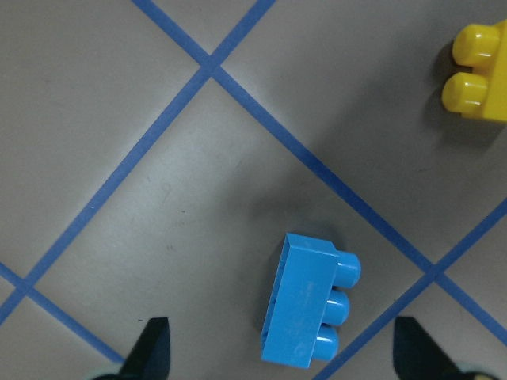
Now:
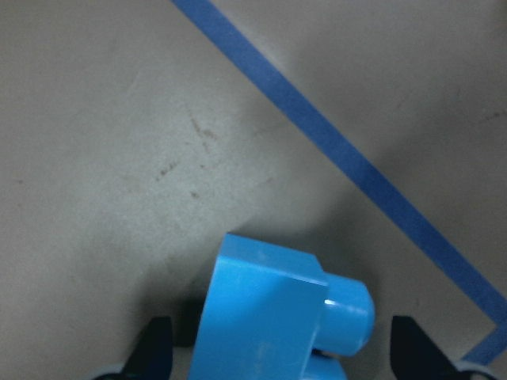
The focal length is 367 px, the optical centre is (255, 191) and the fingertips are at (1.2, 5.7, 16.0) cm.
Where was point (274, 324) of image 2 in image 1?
[315, 274]
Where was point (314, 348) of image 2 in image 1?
[333, 286]
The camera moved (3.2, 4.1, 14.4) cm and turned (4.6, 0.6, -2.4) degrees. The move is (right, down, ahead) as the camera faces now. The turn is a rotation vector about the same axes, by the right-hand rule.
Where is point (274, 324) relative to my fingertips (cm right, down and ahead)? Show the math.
Match in image 1: (315, 274)
Lens distortion: small
Without the rotation = (315, 274) rotated by (-4.6, -0.6, 2.4) degrees = (308, 308)
Shift in x = 308 - 274 = 34 px
Pixels from centre = 308 - 255 = 53 px
Depth = (focal length × move right - pixels from centre × move ahead) / shift = (367 × 3.2 - 53 × 14.4) / 34 = (1174.4 - 763.2) / 34 = 411.2 / 34 = 12.1 cm
Right of the camera = (x - centre x) × depth / focal length = (274 - 255) × 12.1 / 367 = 0.6 cm
Down from the camera = (y - centre y) × depth / focal length = (324 - 191) × 12.1 / 367 = 4.4 cm
Offset = (right, down, depth) - fingertips = (0.6, 4.4, 12.1) - (1.2, 5.7, 16.0) = (-0.6, -1.3, -3.9) cm
Between the fingers? no
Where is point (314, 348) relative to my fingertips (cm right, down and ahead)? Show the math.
Match in image 1: (333, 286)
Lens distortion: small
Without the rotation = (333, 286) rotated by (-4.6, -0.6, 2.4) degrees = (326, 321)
Shift in y = 321 - 348 = -27 px
Pixels from centre = 321 - 191 = 130 px
Depth = (focal length × move down - pixels from centre × move ahead) / shift = (367 × 4.1 - 130 × 14.4) / (-27) = (1504.7 - 1872) / (-27) = -367.3 / (-27) = 13.6 cm
Right of the camera = (x - centre x) × depth / focal length = (314 - 255) × 13.6 / 367 = 2.2 cm
Down from the camera = (y - centre y) × depth / focal length = (348 - 191) × 13.6 / 367 = 5.8 cm
Offset = (right, down, depth) - fingertips = (2.2, 5.8, 13.6) - (1.2, 5.7, 16.0) = (1.0, 0.1, -2.4) cm
Between the fingers? yes
